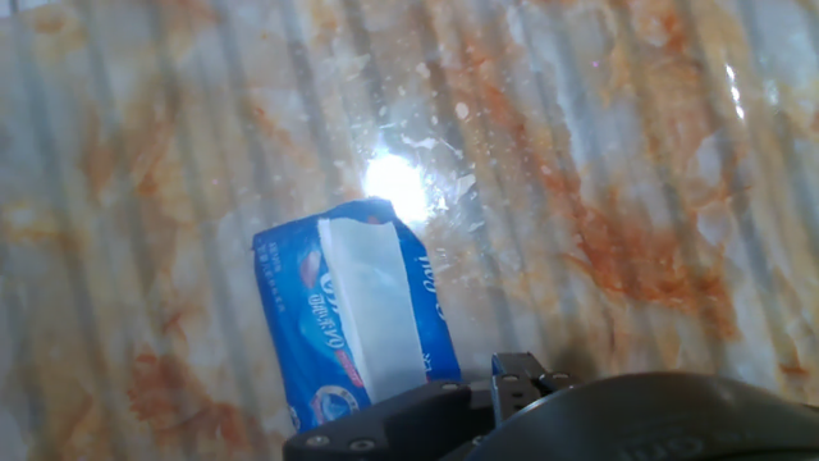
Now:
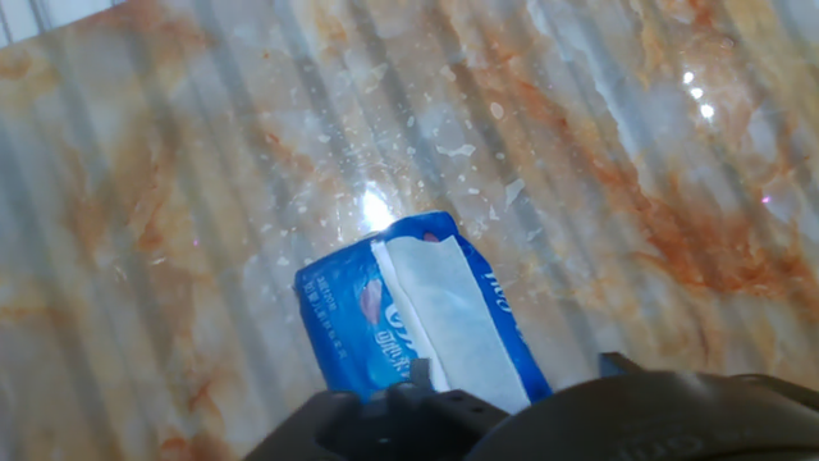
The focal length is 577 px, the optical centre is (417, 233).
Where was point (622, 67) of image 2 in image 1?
[586, 82]
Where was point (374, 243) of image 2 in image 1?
[321, 220]
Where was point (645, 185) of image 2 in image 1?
[586, 194]
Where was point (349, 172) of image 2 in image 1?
[322, 150]
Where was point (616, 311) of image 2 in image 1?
[538, 304]
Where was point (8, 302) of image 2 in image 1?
[28, 224]
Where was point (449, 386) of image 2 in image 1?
[364, 348]
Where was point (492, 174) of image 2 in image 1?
[448, 168]
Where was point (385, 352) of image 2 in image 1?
[314, 312]
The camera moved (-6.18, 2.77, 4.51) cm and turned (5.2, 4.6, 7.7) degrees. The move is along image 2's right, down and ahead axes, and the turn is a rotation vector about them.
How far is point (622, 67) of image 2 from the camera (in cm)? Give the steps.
Same point in image 1: (586, 82)
Lens distortion: small
Corrected for the turn = (586, 82) rotated by (-5.2, -4.6, -7.7) degrees = (517, 122)
Disparity in x = 517 - 622 = -105 px
Pixels from centre = 517 - 417 = 100 px
Depth = (focal length × move right - pixels from centre × move ahead) / disparity = (577 × (-6.18) - 100 × 4.51) / (-105) = (-3565.86 - 451) / (-105) = -4016.86 / (-105) = 38.3 cm
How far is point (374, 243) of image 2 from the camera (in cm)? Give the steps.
Same point in image 1: (321, 220)
Lens distortion: small
Corrected for the turn = (321, 220) rotated by (-5.2, -4.6, -7.7) degrees = (275, 289)
Disparity in x = 275 - 374 = -99 px
Pixels from centre = 275 - 417 = -142 px
Depth = (focal length × move right - pixels from centre × move ahead) / disparity = (577 × (-6.18) - (-142) × 4.51) / (-99) = (-3565.86 - (-640.42)) / (-99) = -2925.44 / (-99) = 29.5 cm
